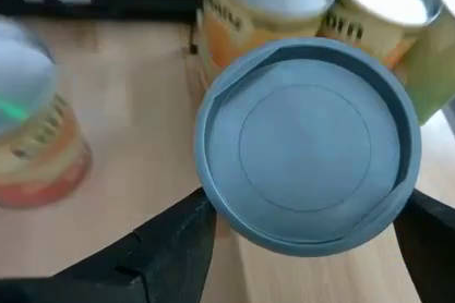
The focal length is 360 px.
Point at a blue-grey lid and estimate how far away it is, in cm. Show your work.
Pixel: (308, 137)
Opposite edges: (195, 147), (420, 147)
Span in the image = 420 - 195 = 225 px
Physical span ≈ 6.3 cm
Depth = focal length × physical span / span in the image = 360 × 6.3 / 225 = 10.1 cm
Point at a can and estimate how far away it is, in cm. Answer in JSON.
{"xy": [385, 8], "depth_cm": 19.0}
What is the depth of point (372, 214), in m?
0.099
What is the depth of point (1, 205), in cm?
21.8
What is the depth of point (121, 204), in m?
0.243
